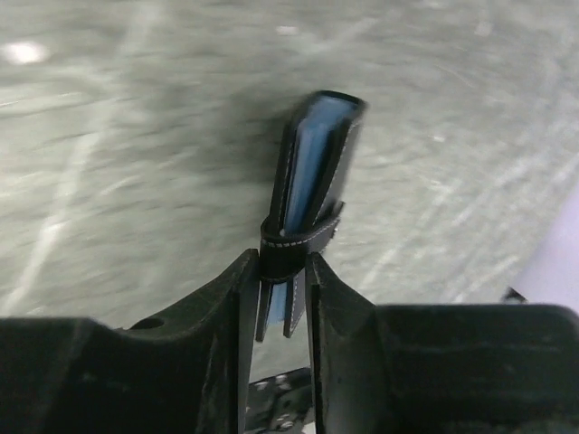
Input: Looking at this photo, is the spot at pixel (x=455, y=228) or the spot at pixel (x=203, y=232) farther from where the picture was taken?
Output: It would be the spot at pixel (x=455, y=228).
Input: The spot at pixel (x=272, y=275) vs the spot at pixel (x=431, y=363): is the first one farther from the camera?
Output: Yep
Input: how far away is the spot at pixel (x=154, y=287) from the camera in this shot
In centimetres, please.
Output: The camera is 19.2 cm from the spot at pixel (x=154, y=287).
